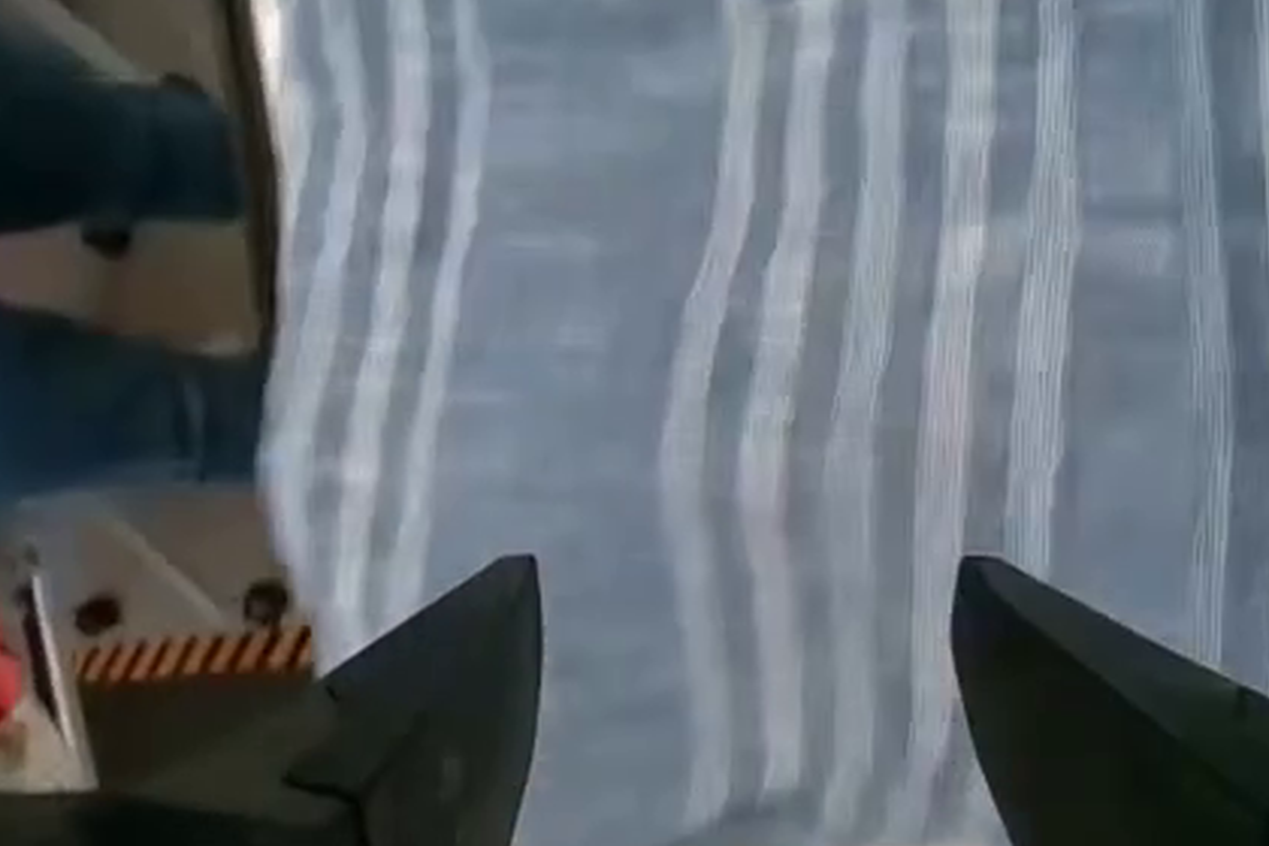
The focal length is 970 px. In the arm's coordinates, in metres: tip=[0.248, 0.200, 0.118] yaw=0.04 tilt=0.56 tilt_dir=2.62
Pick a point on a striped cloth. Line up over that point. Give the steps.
Striped cloth: pixel (895, 225)
Where the gripper would land: (953, 486)
Gap right in the image ~ -0.013 m
Gap up in the image ~ 0.057 m
Image right, in the arm's axes = (cos(yaw), sin(yaw)) = (cos(0.04), sin(0.04)) = (0.999, 0.040)
Image up, in the arm's axes = (-sin(yaw), cos(yaw)) = (-0.040, 0.999)
Move = gap right * image right + gap up * image up = -0.013 * (0.999, 0.040) + 0.057 * (-0.040, 0.999) = (-0.015, 0.056) m
Goal = tip + move = (0.248, 0.200) + (-0.015, 0.056) = (0.233, 0.256) m
Length of the move = sqrt((-0.015)**2 + 0.056**2) = 0.058 m
Lined up before the move (within 0.02 m)? 0.058 >= 0.02, so no
